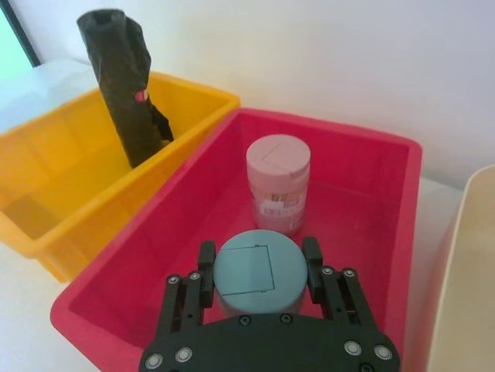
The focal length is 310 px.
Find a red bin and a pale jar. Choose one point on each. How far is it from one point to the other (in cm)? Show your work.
Red bin: pixel (371, 166), depth ≈ 27.5 cm
Pale jar: pixel (278, 184), depth ≈ 21.6 cm
Difference in the image plane ≈ 9.2 cm
Depth difference = 27.5 - 21.6 = 5.9 cm
Distance = sqrt(difference in the image plane^2 + depth difference^2) = sqrt(9.2^2 + 5.9^2) = 10.9 cm
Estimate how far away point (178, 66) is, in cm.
45.2
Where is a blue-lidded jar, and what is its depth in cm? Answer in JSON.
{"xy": [255, 273], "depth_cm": 15.4}
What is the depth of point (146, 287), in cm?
23.1
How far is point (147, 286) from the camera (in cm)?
23.1
